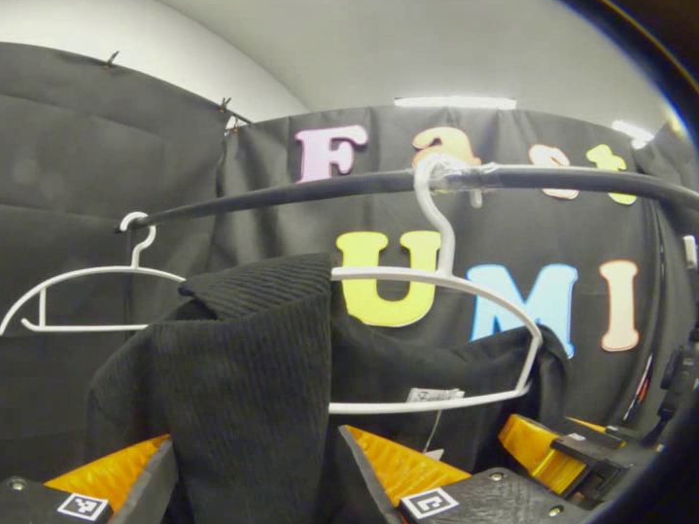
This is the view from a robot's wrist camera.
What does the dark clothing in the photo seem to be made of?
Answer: It seems to be made of a soft, ribbed knit fabric.
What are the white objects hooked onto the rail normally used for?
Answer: Hanging up clothes
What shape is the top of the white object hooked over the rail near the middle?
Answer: It is curved into a hook.
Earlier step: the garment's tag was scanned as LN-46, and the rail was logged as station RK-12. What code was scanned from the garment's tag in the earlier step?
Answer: LN-46
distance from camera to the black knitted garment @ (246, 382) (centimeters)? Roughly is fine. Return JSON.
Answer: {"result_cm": 12}
